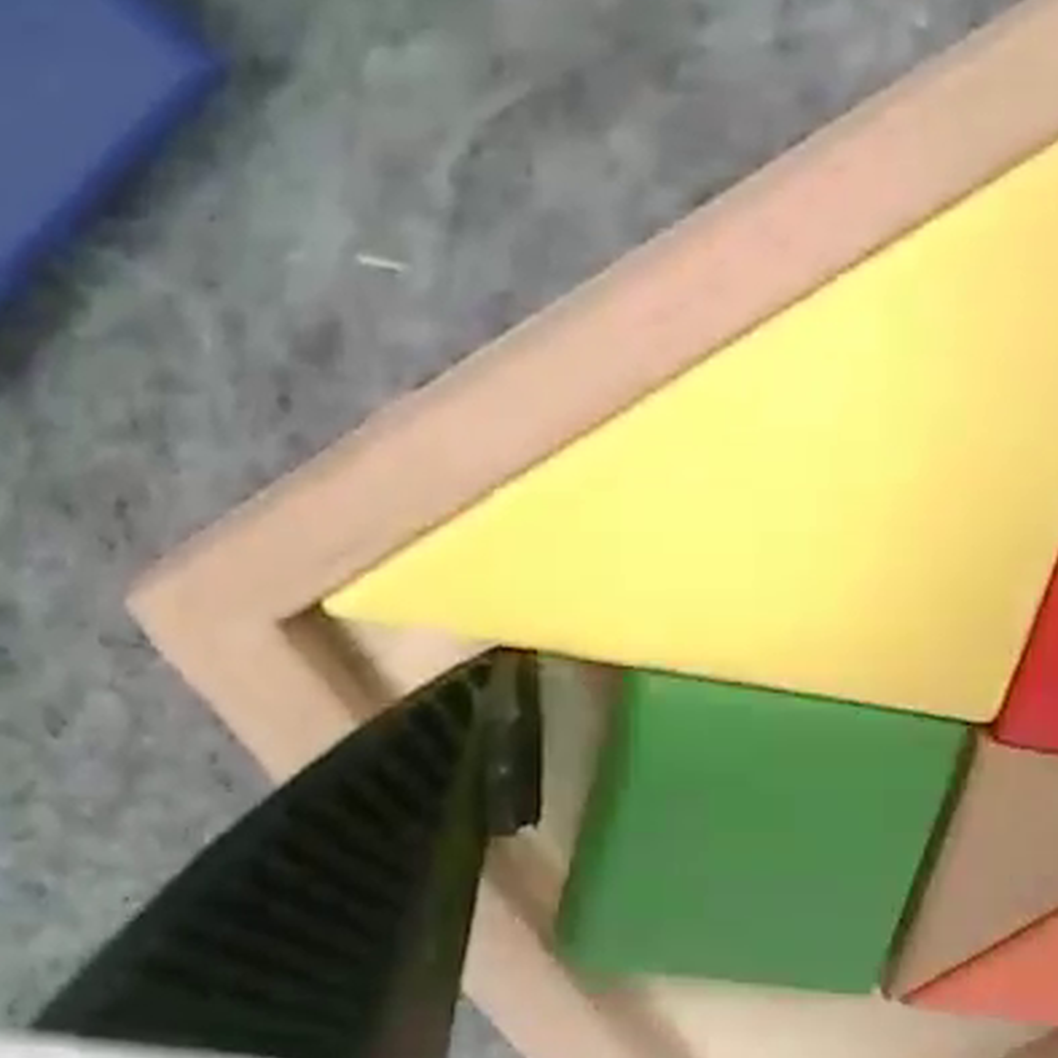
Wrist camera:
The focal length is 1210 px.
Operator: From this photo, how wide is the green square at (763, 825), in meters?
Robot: It measures about 0.038 m.
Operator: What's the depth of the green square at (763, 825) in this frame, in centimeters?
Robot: 13.2 cm from the camera.
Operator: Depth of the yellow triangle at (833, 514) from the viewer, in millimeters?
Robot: Around 121 mm.
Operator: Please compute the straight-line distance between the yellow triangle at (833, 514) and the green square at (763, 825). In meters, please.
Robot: About 0.036 m.
